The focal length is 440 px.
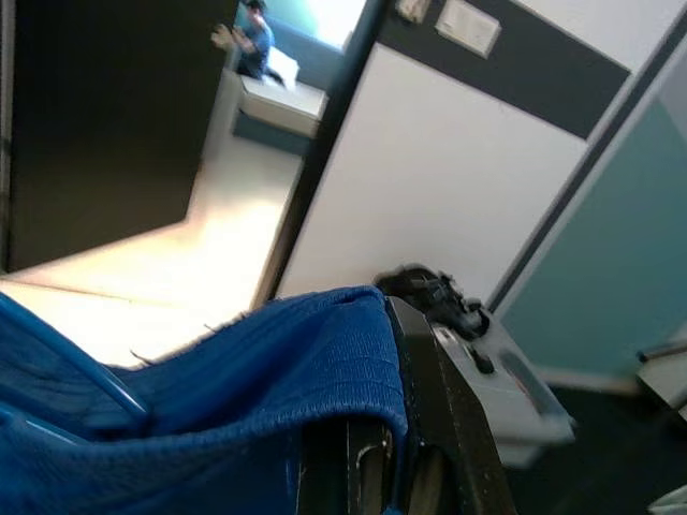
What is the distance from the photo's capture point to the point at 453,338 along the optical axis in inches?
44.77

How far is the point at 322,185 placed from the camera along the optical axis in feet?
3.624

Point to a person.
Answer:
[254,38]

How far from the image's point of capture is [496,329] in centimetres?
125.8

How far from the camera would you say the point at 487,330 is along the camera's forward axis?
115.7cm

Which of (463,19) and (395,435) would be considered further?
(463,19)

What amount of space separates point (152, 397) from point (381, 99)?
1.007 metres

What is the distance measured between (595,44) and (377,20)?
0.551 metres

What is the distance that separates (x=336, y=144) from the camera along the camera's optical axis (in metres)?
1.061

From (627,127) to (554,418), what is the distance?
0.804 metres

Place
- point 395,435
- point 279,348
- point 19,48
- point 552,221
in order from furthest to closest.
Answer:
point 552,221 > point 19,48 > point 279,348 > point 395,435

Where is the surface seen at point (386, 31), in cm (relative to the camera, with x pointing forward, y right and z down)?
(95.8, 10.1, -48.7)

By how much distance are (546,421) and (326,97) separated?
0.951 m

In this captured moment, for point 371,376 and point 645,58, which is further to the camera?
point 645,58

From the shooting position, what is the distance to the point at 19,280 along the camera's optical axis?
1170 mm

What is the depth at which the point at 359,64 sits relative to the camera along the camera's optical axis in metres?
0.999

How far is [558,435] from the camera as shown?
39.85 inches

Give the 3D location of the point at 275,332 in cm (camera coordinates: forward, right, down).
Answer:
(10.0, -1.5, 1.9)
